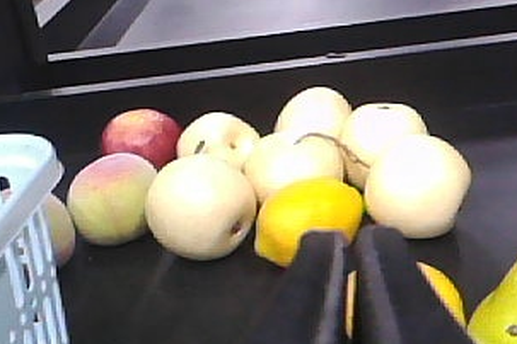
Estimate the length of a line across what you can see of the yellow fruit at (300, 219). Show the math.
Real span ~ 8.7 cm
Edges: (256, 237), (361, 196)
Apparent span = sqrt((361 - 256)**2 + (237 - 196)**2) = 113 px
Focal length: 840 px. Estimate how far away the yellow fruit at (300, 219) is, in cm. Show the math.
Distance from the camera = focal length * real span / apparent span = 840 * 8.7 / 113 = 64.7 cm
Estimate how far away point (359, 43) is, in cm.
97.9
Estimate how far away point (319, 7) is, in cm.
130.2
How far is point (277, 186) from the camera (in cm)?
67.8
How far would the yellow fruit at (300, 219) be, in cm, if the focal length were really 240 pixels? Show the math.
Distance from the camera = focal length * real span / apparent span = 240 * 8.7 / 113 = 18.5 cm
